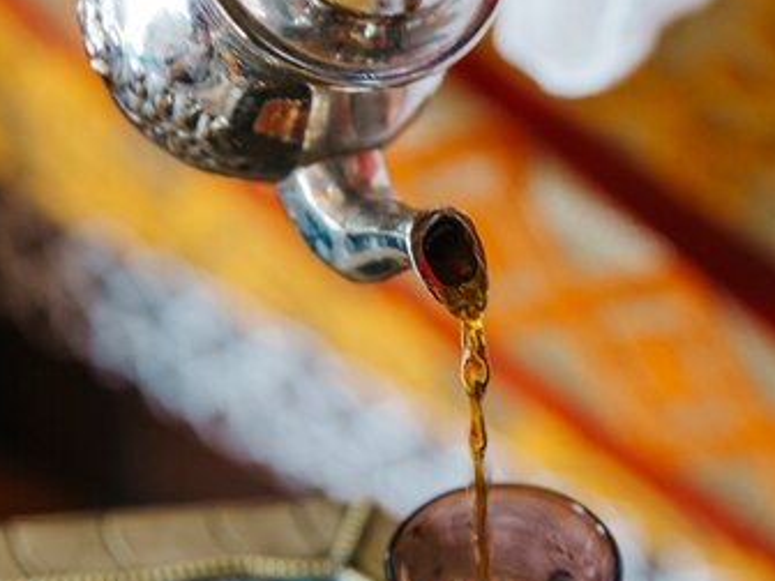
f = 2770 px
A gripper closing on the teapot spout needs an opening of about 2.2 centimeters.
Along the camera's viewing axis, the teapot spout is 65.1 centimeters out.
